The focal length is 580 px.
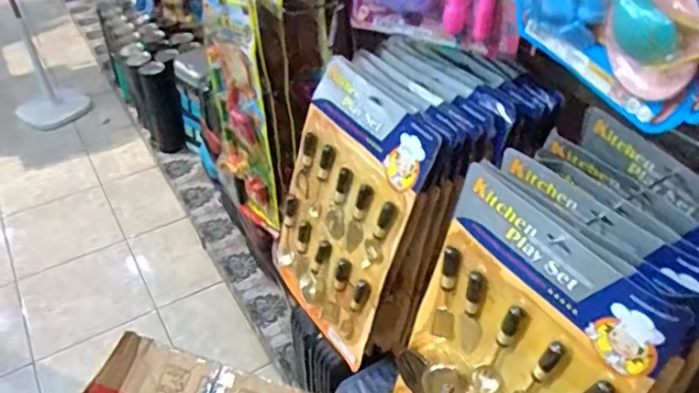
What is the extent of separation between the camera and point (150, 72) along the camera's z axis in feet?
8.36

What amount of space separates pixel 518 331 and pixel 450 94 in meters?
0.34

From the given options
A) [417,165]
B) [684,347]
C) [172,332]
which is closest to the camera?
[684,347]

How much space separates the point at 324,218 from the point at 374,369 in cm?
48.2

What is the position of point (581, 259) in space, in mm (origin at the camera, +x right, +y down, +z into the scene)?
(235, 64, 591)

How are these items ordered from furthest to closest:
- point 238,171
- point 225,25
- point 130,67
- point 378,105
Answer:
point 130,67 > point 238,171 > point 225,25 > point 378,105

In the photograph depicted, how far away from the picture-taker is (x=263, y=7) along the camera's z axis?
3.743 ft

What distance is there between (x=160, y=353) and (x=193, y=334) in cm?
83.6

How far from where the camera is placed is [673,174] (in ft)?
2.17

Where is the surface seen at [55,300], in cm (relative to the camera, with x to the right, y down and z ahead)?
(-106.5, 37.7, 210.4)

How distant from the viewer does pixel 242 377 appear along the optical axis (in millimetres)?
1148

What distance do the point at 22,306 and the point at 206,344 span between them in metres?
0.73

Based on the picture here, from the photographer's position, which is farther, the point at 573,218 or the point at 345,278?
the point at 345,278

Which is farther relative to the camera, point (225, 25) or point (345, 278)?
point (225, 25)

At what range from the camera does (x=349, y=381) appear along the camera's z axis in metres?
1.25

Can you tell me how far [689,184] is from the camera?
0.65 m

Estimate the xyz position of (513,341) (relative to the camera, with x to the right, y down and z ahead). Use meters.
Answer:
(0.193, 0.171, 0.686)

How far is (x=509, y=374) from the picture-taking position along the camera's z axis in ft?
2.31

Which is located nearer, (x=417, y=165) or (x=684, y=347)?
(x=684, y=347)

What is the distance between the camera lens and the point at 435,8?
0.75m

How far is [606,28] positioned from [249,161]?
106.1 centimetres

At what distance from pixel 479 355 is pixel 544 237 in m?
0.20

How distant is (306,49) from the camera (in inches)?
49.32
